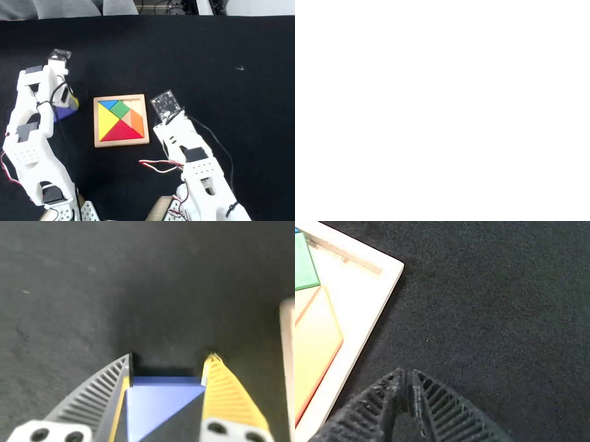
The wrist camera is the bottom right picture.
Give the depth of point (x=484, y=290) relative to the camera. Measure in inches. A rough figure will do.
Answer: The depth of point (x=484, y=290) is 8 in.
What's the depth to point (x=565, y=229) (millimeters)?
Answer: The range from the camera to point (x=565, y=229) is 241 mm.
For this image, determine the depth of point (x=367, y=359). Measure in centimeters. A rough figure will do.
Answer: Measured from the camera, point (x=367, y=359) is 17 cm away.
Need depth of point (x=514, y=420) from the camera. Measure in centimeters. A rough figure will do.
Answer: From where the picture was taken, point (x=514, y=420) is about 17 cm away.
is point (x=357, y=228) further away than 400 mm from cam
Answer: No
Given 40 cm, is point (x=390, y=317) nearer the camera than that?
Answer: Yes
